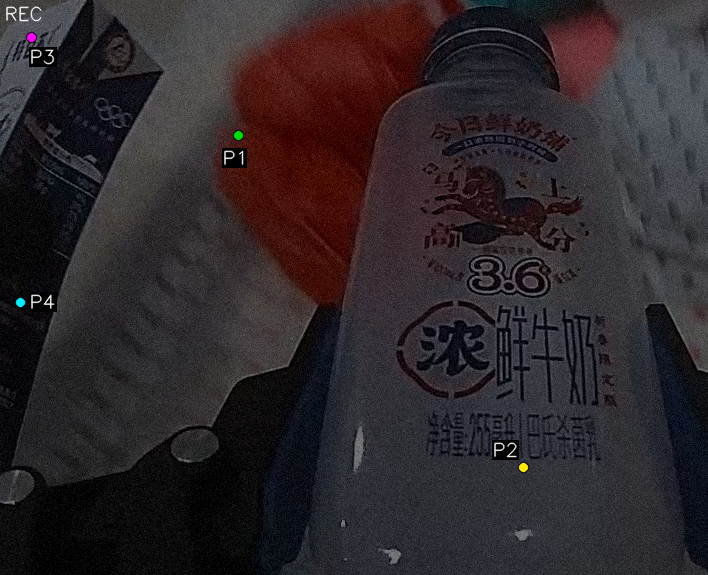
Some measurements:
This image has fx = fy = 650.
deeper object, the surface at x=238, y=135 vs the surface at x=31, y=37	The surface at x=238, y=135.
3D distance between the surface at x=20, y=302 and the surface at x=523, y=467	14.5 centimeters.
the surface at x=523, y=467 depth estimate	8.1 centimeters.
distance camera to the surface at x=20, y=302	16.6 centimeters.
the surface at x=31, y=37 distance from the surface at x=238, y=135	7.8 centimeters.
